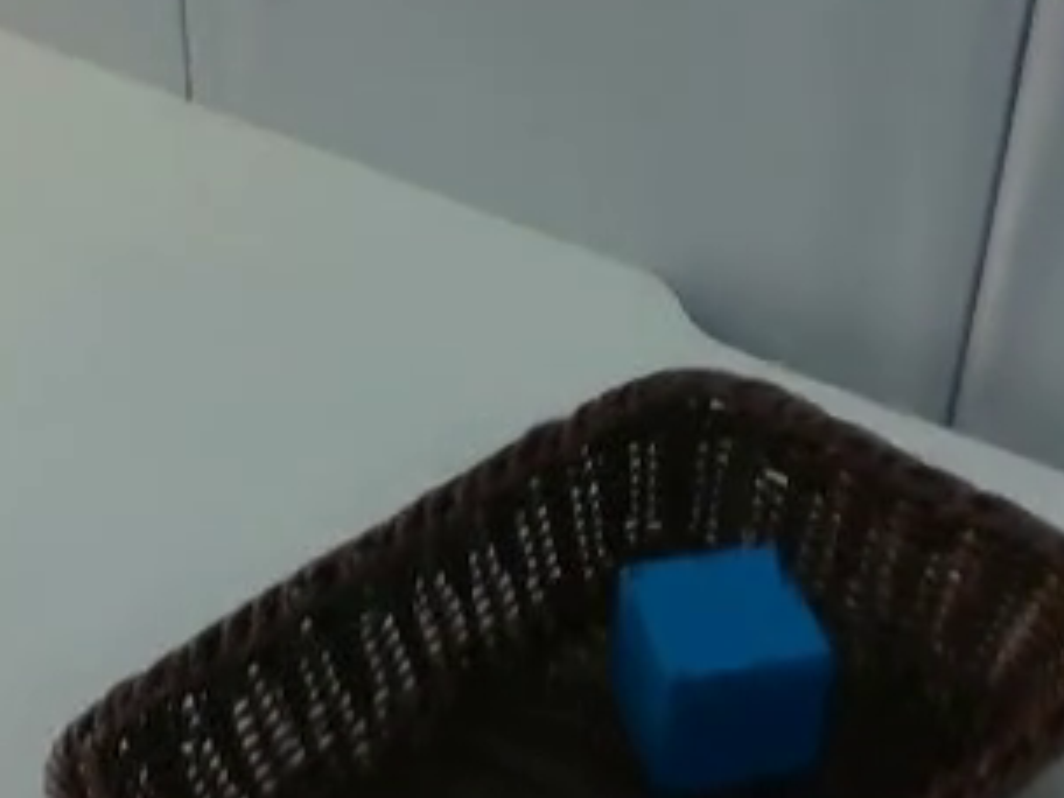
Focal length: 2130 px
Width-wise, the cube comes in at 6.8 centimetres.
In camera coordinates, the cube has a depth of 60.6 centimetres.
From where the picture was taken, the basket is about 64.4 centimetres away.
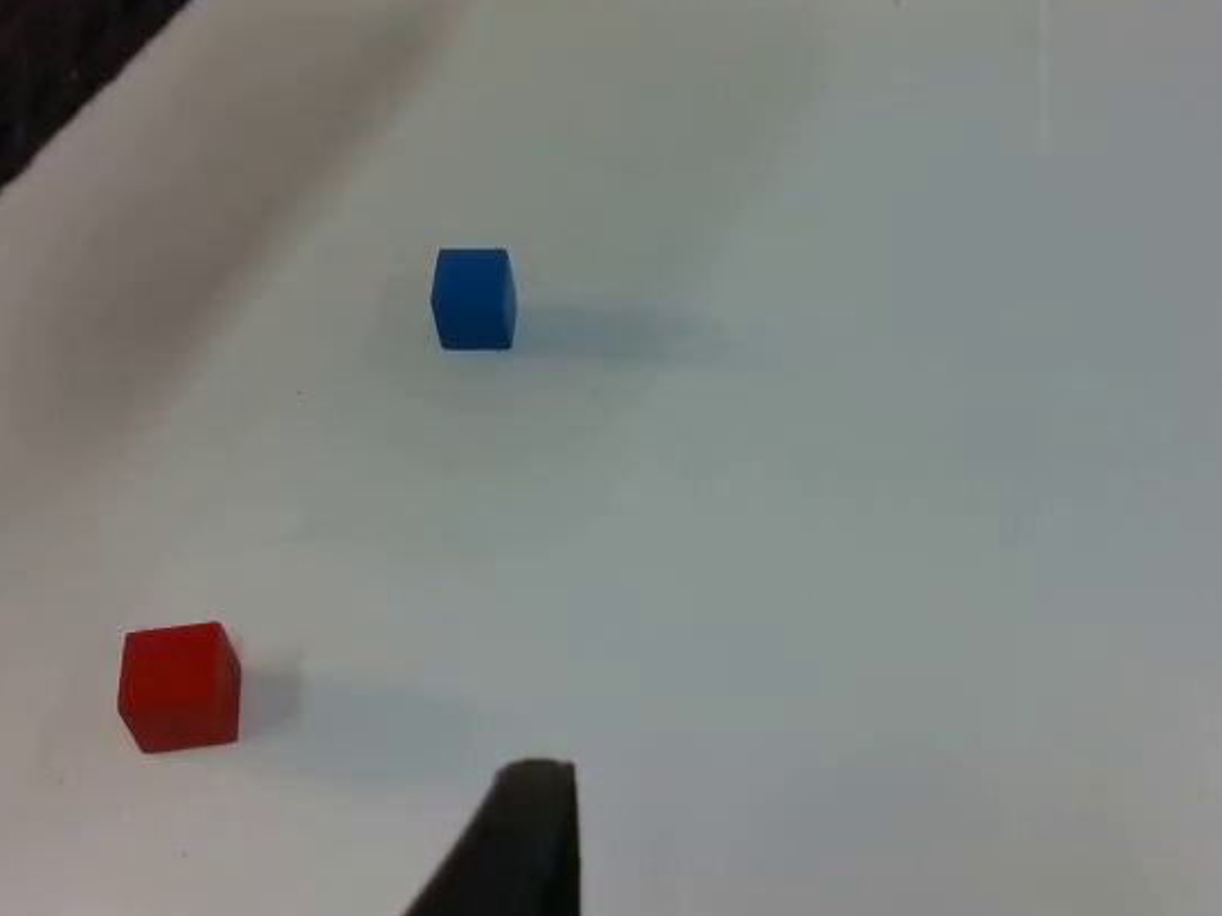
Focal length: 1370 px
Width-wise, the small red cube near x=178, y=683 comes in at 3.6 centimetres.
In camera coordinates, the small red cube near x=178, y=683 has a depth of 42.1 centimetres.
From where the picture was taken, the small blue cube near x=471, y=300 is about 52.8 centimetres away.
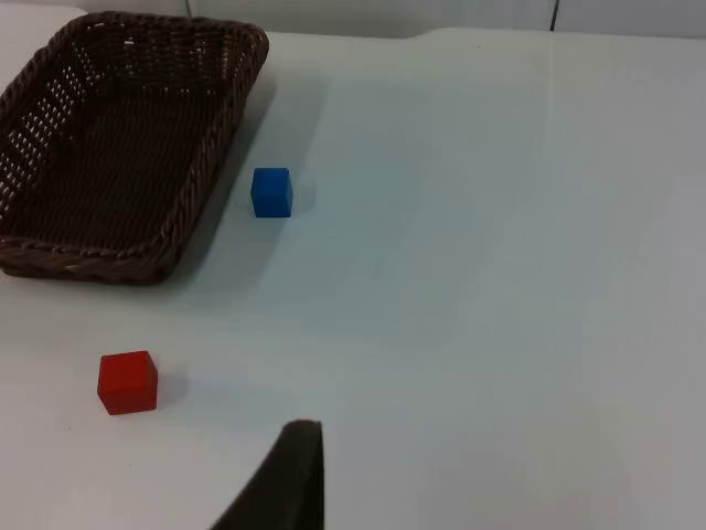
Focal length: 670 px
In camera coordinates, the small blue cube has a depth of 52.7 centimetres.
From where the picture was taken, the basket is about 52.7 centimetres away.
